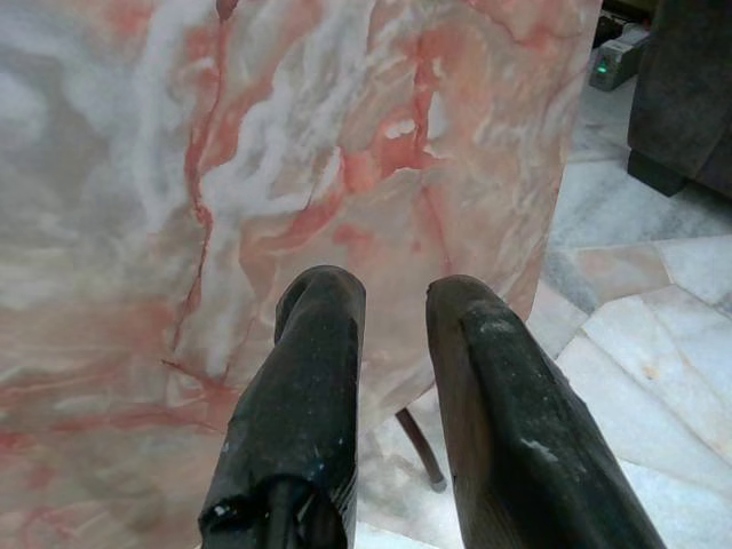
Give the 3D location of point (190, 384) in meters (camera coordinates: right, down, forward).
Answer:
(-0.130, 0.094, 0.360)

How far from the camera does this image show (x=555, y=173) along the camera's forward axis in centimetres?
45.5

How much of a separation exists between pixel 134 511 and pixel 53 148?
360mm

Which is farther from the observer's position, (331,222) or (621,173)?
(621,173)

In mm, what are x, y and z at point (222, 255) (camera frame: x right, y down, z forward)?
(-88, -4, 299)

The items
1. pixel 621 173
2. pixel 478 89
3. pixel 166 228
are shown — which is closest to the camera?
pixel 166 228

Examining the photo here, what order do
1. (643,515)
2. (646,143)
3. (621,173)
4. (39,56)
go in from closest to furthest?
1. (643,515)
2. (39,56)
3. (646,143)
4. (621,173)

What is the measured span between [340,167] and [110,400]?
228 mm

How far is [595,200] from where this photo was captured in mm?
1100

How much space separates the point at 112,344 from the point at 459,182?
0.280 meters

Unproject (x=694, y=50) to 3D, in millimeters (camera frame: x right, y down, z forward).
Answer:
(617, -386, 856)

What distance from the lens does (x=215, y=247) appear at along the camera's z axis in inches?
11.51

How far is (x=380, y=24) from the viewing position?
260 mm

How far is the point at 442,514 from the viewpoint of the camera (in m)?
0.745

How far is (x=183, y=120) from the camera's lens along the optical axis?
23.5 centimetres

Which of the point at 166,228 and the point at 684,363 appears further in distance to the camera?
the point at 684,363

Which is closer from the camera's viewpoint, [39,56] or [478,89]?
[39,56]

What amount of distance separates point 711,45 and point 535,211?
2.158 ft

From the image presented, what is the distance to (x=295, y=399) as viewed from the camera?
58 mm

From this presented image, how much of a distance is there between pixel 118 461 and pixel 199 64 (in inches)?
12.44

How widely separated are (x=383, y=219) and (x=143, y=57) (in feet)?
0.649

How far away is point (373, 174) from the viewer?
32.6cm

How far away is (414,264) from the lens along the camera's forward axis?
42.0 centimetres
